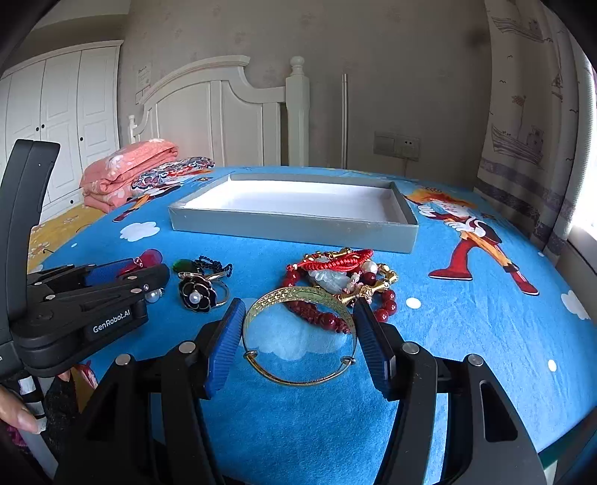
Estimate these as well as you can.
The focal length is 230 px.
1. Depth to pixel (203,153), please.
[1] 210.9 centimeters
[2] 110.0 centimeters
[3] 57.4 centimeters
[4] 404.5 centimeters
[2]
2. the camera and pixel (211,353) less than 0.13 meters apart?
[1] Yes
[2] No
[1]
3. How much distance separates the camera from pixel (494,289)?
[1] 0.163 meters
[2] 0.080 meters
[1]
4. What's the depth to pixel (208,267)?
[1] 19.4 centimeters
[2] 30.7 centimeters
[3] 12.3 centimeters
[1]
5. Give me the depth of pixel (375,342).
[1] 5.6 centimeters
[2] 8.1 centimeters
[2]
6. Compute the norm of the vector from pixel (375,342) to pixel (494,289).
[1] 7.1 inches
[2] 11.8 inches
[1]
